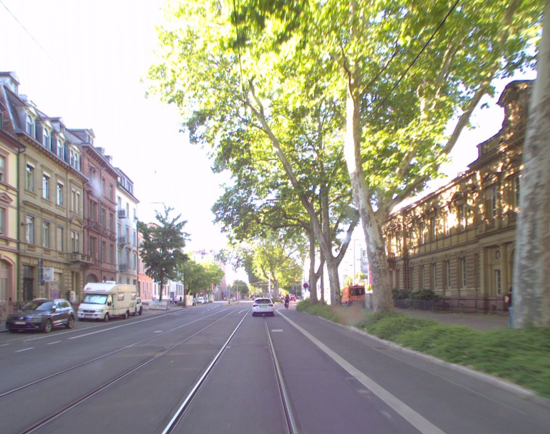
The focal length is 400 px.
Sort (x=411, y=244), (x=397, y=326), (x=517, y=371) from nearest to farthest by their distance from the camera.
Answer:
(x=517, y=371) < (x=397, y=326) < (x=411, y=244)

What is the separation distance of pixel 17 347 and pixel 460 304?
98.6ft

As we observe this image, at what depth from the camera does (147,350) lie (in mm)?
10614

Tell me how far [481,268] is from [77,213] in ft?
111

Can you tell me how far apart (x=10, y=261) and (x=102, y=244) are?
1749cm

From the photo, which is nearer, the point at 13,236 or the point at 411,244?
the point at 13,236

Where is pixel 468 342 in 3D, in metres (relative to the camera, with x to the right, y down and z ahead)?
(4.21, 2.73, 8.58)

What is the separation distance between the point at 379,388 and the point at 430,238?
33.7 m

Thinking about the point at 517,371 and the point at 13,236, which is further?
the point at 13,236

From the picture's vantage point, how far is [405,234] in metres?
42.7

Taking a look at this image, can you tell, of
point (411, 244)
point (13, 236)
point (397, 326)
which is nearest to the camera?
point (397, 326)

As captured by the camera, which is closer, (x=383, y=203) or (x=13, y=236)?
(x=383, y=203)

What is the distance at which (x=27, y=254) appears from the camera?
27.8 meters

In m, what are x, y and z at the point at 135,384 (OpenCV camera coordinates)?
(-2.41, 2.82, 6.33)

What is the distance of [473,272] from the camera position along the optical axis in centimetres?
2981

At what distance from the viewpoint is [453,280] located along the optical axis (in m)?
32.8

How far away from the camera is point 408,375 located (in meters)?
7.27

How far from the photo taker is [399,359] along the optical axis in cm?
939

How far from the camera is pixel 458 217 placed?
108ft

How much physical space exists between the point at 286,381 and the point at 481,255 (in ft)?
82.8

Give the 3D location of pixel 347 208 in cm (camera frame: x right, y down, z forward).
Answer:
(516, -38, 2992)

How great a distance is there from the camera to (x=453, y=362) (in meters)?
8.21

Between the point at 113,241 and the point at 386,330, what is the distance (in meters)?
41.0
